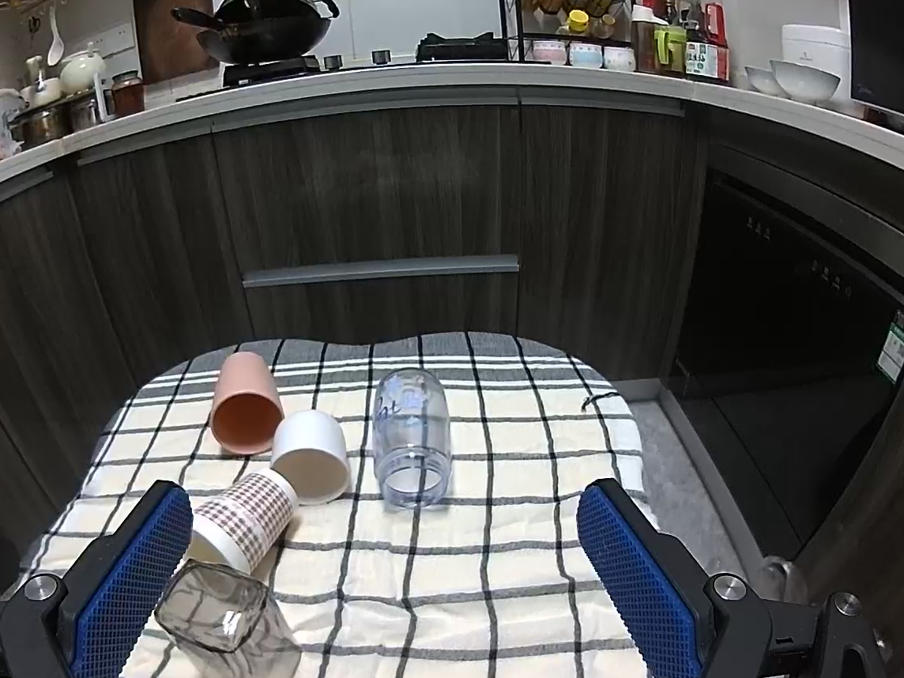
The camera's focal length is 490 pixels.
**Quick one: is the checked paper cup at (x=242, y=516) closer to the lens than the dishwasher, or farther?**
closer

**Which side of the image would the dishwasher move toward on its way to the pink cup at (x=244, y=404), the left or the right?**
left

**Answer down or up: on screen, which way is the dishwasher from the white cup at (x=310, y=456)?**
up

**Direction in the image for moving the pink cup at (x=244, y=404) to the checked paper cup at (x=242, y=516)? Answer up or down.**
down

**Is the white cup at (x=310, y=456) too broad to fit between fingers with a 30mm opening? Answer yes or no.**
yes

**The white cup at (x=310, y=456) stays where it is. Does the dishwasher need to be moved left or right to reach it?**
left

